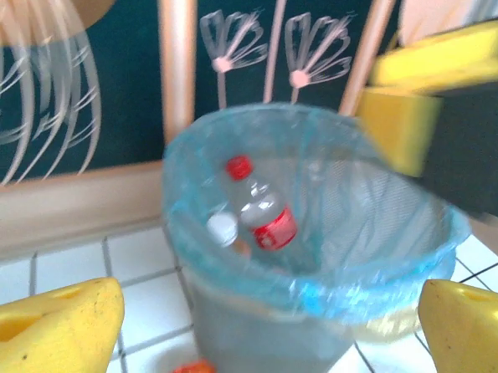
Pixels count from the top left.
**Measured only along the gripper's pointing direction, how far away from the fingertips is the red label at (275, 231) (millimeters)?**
281mm.

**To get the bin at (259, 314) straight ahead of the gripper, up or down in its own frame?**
Down.

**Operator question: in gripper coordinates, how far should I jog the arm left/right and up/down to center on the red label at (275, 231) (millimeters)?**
9mm right, then 183mm down.

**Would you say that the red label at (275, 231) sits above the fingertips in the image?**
Yes.

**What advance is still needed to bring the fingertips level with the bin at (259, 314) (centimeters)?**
11.5cm.

